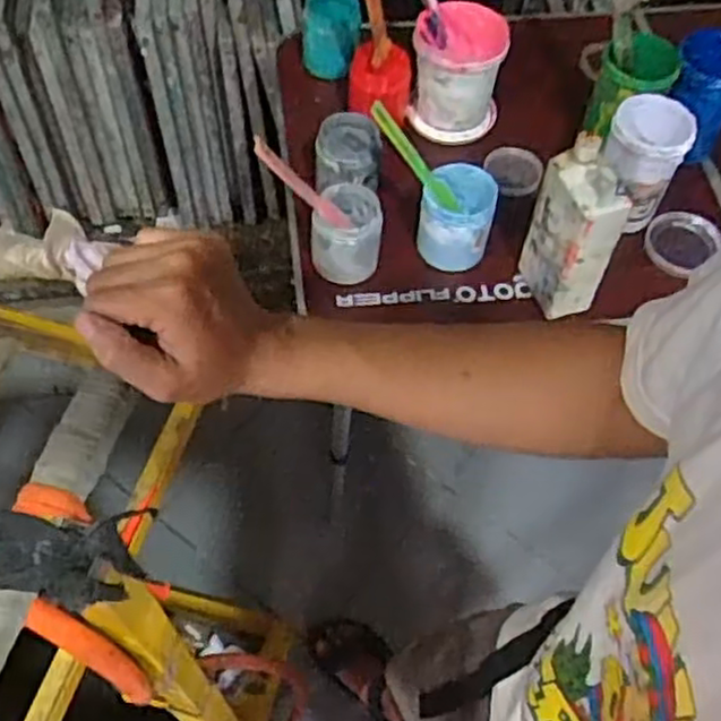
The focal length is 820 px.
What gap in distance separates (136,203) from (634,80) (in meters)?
1.169

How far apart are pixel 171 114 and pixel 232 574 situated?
2.828ft

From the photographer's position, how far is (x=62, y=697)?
50.5cm

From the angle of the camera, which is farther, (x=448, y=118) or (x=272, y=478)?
(x=272, y=478)

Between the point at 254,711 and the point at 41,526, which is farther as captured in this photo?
the point at 254,711

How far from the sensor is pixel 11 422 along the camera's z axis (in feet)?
5.302

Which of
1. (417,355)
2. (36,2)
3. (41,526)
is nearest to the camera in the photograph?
(41,526)

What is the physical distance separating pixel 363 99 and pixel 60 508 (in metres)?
0.869

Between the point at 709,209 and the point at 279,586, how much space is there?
96.0cm

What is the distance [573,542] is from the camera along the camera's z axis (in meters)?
1.571

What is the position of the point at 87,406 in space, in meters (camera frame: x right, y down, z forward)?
(-0.147, 0.025, 0.445)

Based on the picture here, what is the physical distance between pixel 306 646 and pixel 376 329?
3.444 ft

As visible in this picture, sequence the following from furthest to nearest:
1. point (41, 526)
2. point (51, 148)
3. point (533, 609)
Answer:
point (51, 148) > point (533, 609) > point (41, 526)

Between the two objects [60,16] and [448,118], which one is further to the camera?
[60,16]

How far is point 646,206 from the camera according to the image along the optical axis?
3.452 ft

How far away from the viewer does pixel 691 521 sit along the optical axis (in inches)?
11.97

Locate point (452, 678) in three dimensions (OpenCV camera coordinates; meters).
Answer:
(0.087, 0.301, 0.773)

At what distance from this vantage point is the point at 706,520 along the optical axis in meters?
0.292

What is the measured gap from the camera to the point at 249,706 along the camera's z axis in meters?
1.221

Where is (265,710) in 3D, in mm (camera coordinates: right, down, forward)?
(-143, 527, 1230)

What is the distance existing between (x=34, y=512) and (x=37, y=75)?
124.7 centimetres

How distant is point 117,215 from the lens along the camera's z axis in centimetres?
185.1

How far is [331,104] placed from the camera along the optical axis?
1.239m
